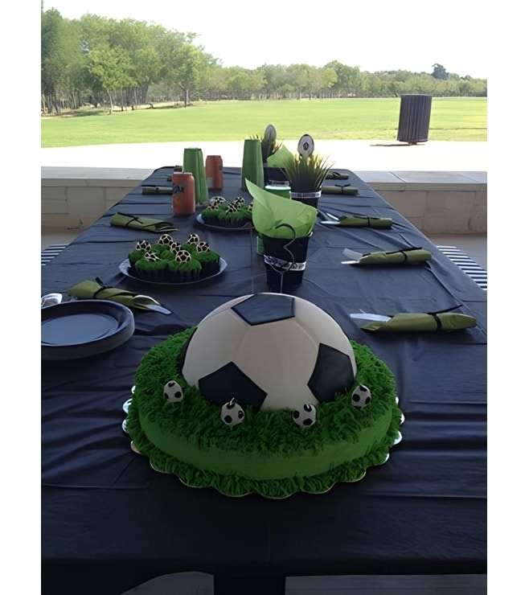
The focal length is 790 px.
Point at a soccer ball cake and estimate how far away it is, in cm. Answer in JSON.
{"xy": [264, 402], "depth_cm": 104.6}
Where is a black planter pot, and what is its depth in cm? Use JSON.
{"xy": [285, 261], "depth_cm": 153.1}
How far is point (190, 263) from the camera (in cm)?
156.9
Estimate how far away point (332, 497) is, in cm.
102.3
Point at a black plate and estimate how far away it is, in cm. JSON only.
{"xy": [174, 284], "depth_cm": 155.0}
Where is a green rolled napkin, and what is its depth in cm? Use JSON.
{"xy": [423, 322], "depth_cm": 137.5}
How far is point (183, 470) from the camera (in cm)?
103.8
